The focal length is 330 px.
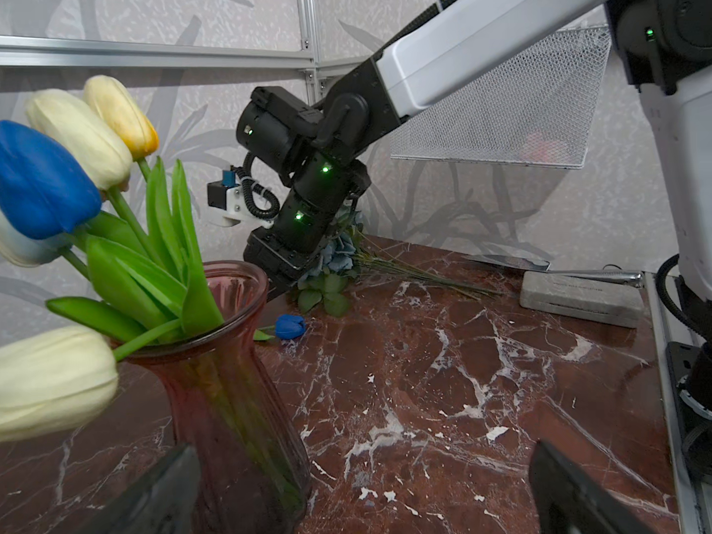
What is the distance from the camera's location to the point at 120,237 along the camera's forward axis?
0.169 meters

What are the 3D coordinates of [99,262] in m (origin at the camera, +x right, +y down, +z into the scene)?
(-0.112, -0.002, 0.150)

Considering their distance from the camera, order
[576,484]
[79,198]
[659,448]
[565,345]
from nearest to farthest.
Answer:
[576,484]
[79,198]
[659,448]
[565,345]

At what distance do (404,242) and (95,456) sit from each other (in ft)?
2.128

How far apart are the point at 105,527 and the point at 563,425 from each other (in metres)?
0.420

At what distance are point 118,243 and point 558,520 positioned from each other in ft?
0.627

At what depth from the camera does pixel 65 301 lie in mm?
156

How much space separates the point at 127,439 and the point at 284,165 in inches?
13.54

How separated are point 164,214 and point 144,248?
0.026 m

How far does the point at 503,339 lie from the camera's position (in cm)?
48.7

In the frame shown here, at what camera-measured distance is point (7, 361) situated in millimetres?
107

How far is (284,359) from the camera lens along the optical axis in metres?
0.487

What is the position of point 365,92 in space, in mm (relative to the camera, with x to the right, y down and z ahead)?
(9, -144, 296)

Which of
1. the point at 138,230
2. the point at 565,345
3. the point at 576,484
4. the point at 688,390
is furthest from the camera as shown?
the point at 565,345

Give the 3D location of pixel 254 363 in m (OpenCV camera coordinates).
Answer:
(-0.072, 0.064, 0.241)

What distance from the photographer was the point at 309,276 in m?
0.591

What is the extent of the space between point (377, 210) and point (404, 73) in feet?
2.025

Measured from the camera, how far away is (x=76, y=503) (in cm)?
33.2

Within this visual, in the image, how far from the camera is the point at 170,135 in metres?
0.610

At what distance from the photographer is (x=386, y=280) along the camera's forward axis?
0.661 meters

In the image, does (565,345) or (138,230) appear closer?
(138,230)

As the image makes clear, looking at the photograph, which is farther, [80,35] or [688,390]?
[80,35]
